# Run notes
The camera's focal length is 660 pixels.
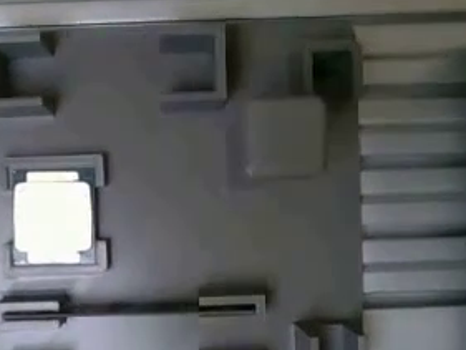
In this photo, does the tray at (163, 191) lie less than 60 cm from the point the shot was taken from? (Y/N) Y
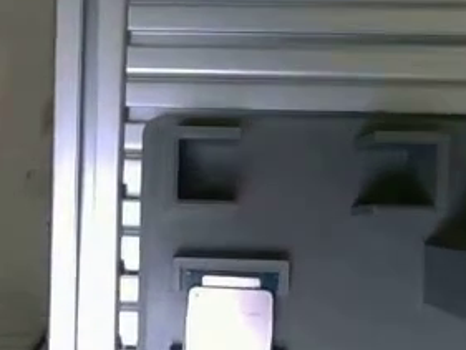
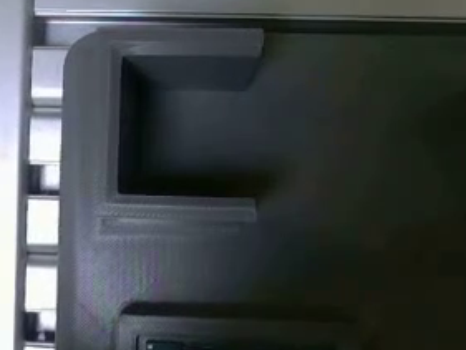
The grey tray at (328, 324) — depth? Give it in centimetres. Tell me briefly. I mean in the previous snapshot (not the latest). Roughly 33.4 cm from the viewpoint.
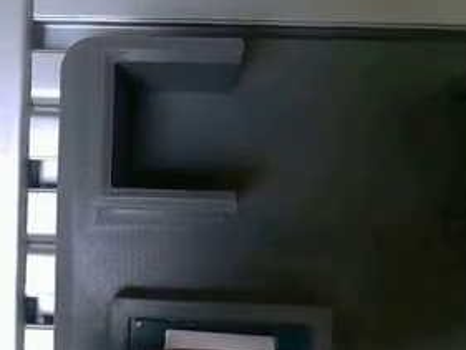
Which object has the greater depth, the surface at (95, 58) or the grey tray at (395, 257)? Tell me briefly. the grey tray at (395, 257)
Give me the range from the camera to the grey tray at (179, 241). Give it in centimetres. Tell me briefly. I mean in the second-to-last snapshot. Roughly 16.5 cm.
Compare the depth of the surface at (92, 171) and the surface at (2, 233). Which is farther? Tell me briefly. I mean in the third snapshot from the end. The farther one is the surface at (2, 233).
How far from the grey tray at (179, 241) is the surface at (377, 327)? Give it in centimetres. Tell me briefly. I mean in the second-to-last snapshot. It's about 5.4 cm.
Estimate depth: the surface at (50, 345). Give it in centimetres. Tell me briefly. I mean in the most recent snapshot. I'd say 18.1 cm.
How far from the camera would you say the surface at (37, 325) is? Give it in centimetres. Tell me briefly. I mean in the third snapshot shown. 16.9 cm or so.
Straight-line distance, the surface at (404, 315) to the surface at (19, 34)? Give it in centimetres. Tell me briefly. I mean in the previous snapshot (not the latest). 12.4 cm
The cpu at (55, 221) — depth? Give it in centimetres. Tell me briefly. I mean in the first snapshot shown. That's 34.1 cm.
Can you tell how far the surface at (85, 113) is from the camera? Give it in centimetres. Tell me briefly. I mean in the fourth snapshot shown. Somewhere near 17.8 cm.
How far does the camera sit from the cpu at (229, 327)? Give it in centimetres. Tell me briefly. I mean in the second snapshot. I'd say 31.6 cm.
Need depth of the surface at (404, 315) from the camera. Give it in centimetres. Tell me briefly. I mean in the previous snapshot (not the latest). About 16.8 cm.
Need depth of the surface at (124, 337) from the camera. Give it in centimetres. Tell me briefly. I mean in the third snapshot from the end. Depth: 33.6 cm.
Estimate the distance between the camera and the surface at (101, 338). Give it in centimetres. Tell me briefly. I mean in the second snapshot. About 33.2 cm from the camera.
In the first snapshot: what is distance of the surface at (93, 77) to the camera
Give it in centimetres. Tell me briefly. Somewhere near 36.2 cm.
